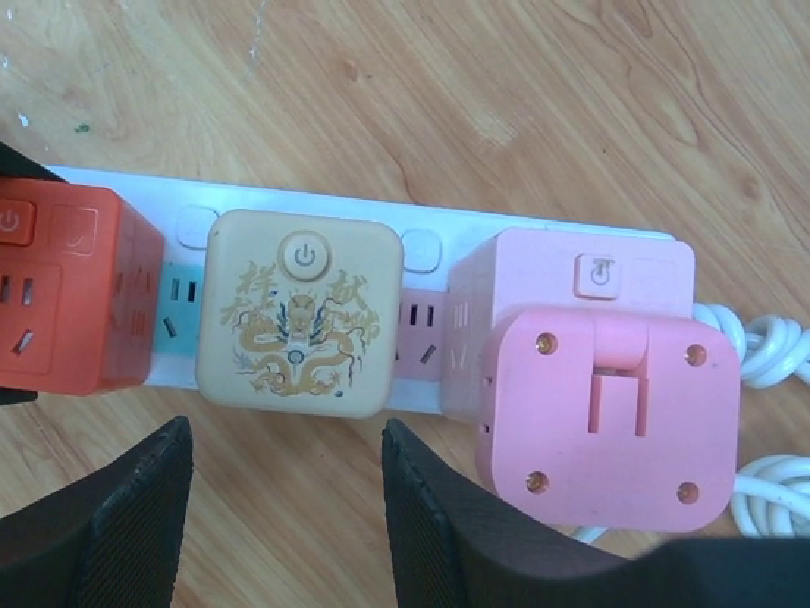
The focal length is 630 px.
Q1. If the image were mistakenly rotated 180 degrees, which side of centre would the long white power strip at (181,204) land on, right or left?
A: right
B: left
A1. A: right

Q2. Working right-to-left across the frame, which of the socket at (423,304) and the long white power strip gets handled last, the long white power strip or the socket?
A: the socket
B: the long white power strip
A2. B: the long white power strip

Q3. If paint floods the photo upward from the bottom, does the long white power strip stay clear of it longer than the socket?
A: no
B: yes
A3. B: yes

